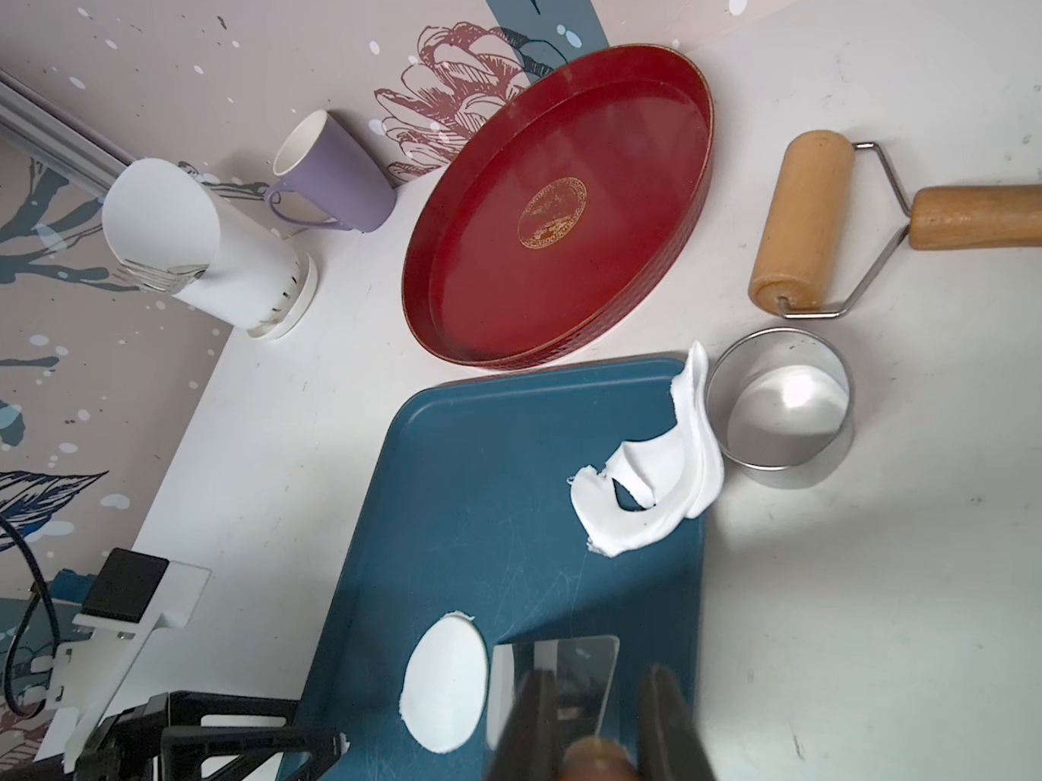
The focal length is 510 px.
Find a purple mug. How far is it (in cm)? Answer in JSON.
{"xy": [324, 169], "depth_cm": 53.1}
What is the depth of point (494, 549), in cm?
32.3
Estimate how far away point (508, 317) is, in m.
0.415
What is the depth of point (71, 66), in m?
0.548
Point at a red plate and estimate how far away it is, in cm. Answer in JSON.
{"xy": [558, 220], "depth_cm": 43.6}
